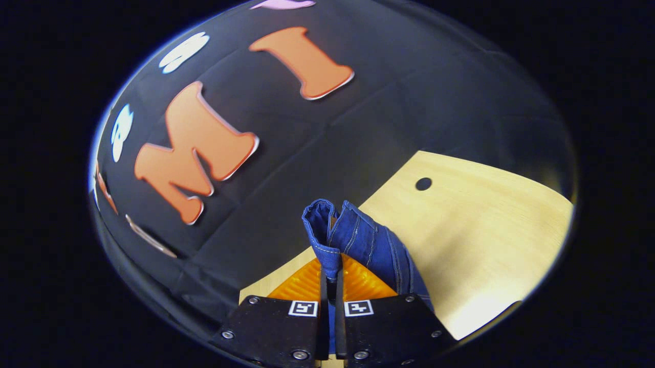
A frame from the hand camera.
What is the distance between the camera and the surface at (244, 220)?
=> ~0.370m.
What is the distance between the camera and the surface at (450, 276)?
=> ~0.189m.
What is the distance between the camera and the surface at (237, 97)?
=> ~0.236m.
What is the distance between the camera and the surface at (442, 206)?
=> ~0.315m.
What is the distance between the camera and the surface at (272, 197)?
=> ~0.373m.
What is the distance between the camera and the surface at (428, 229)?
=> ~0.304m.
